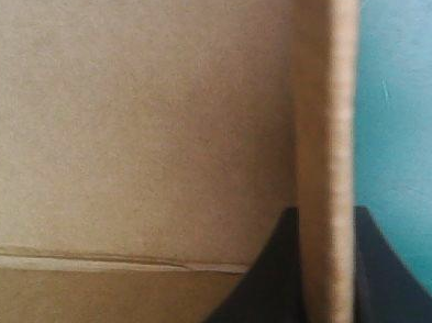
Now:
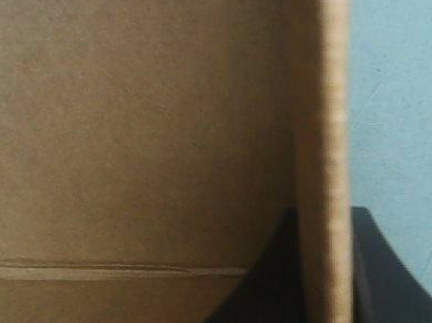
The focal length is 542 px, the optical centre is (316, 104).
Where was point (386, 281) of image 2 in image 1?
on the gripper
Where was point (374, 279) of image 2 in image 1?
on the gripper
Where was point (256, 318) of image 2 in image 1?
on the gripper
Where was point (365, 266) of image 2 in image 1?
on the gripper
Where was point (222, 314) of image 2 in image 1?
on the gripper
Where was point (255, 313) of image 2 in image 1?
on the gripper
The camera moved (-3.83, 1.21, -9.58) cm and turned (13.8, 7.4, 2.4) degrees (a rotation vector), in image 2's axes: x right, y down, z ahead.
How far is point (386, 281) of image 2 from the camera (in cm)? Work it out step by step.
In image 1: it moves with the camera, so can't triangulate
Depth by eye ≈ 8.7 cm
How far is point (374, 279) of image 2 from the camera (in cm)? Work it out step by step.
In image 1: it moves with the camera, so can't triangulate
Depth by eye ≈ 8.8 cm
